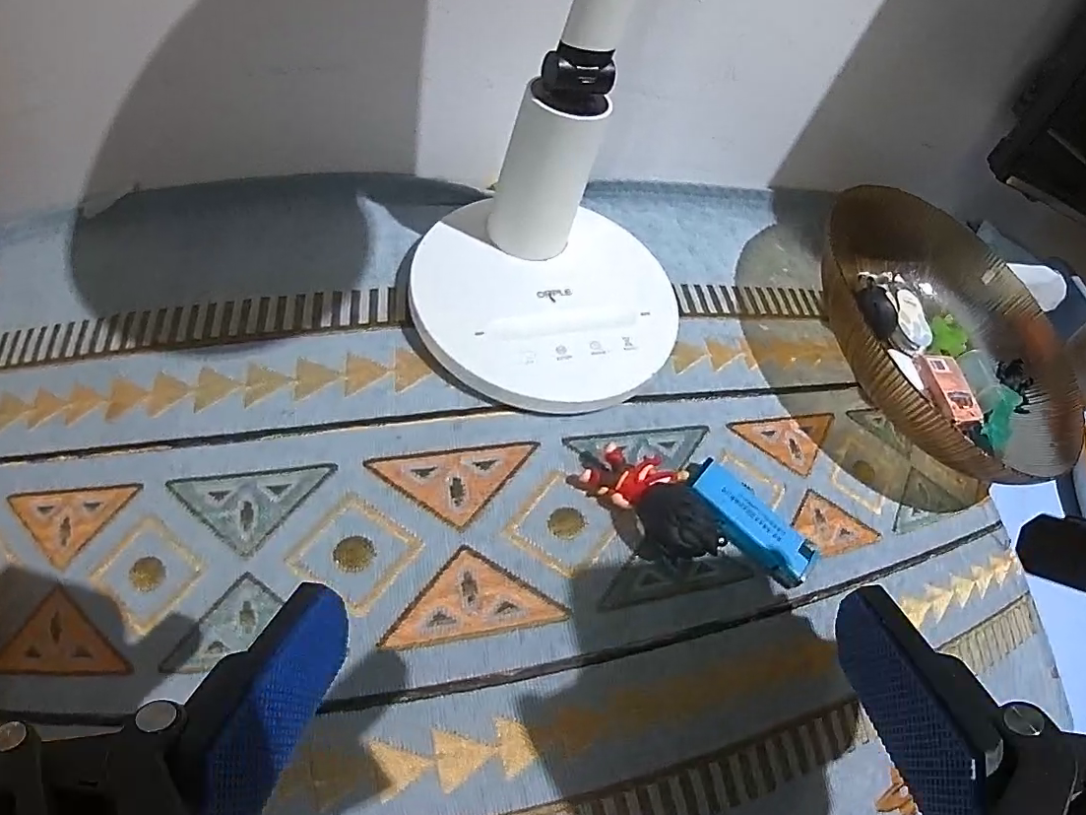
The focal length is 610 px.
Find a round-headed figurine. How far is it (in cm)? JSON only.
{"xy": [677, 521], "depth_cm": 27.2}
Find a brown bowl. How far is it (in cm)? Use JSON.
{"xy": [879, 228], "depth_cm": 44.7}
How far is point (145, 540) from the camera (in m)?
0.216
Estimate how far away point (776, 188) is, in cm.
45.3
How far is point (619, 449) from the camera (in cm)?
29.9
